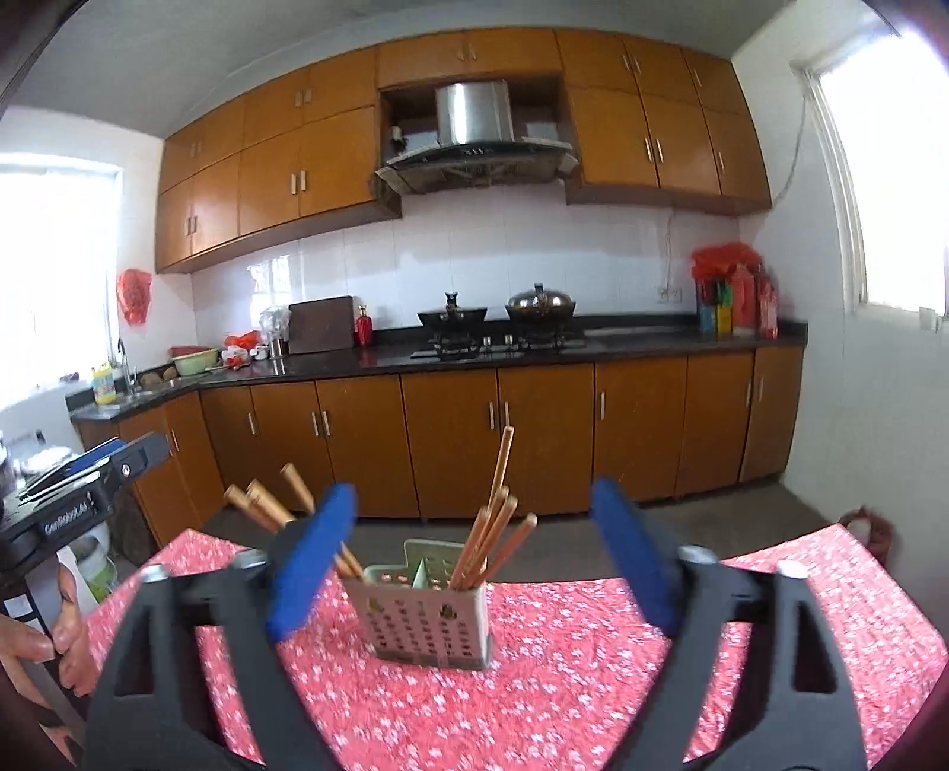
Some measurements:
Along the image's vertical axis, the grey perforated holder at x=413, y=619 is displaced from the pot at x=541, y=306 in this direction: down.
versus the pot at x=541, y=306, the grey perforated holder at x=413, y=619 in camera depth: closer
